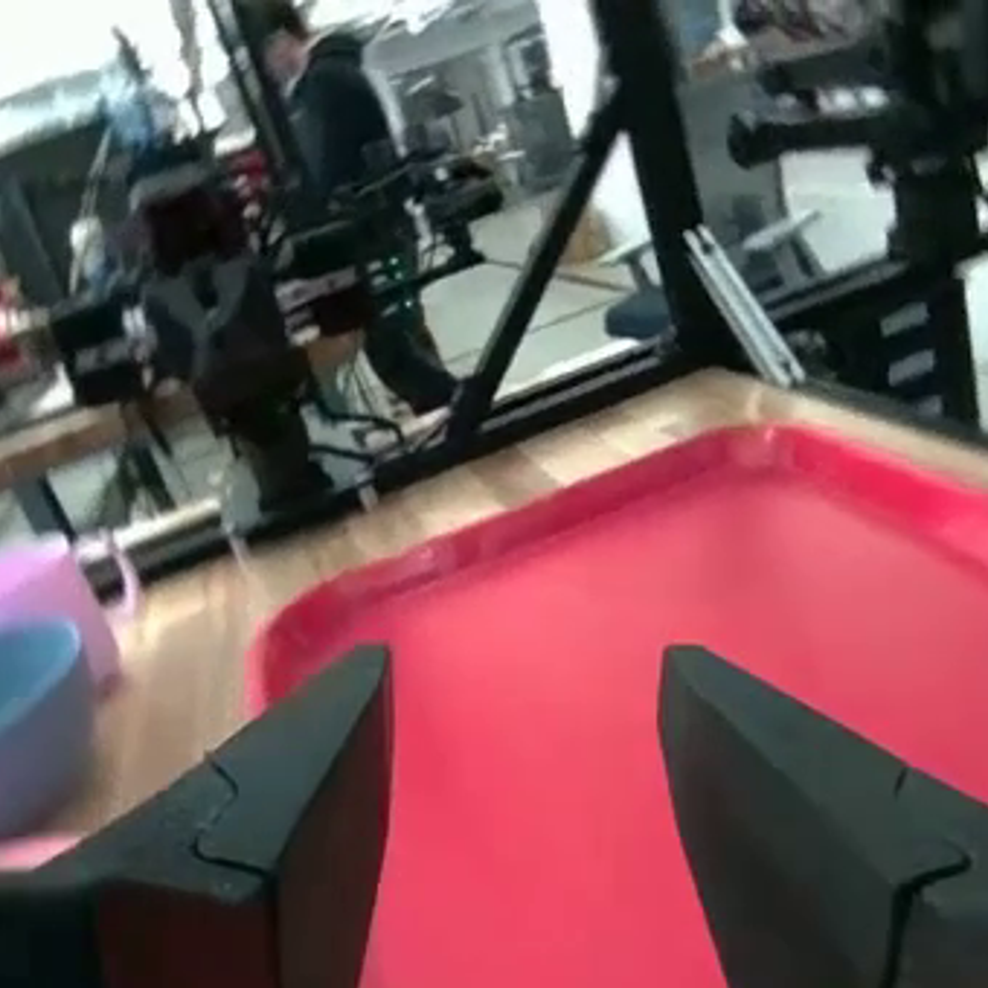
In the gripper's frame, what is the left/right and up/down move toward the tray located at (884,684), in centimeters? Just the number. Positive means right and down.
15.6, 12.5

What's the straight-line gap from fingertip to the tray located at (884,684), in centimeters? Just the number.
30.2

